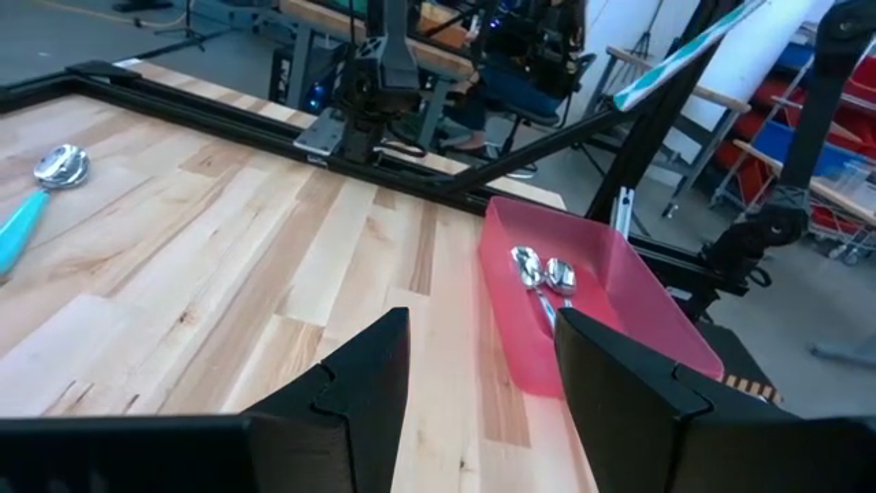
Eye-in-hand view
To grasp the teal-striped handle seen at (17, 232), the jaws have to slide left.
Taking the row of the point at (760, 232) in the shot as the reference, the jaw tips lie below it.
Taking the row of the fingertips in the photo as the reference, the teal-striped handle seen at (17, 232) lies above it.
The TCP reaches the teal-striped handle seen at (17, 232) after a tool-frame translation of 33.5 cm left, 4.5 cm down and 22.1 cm forward.
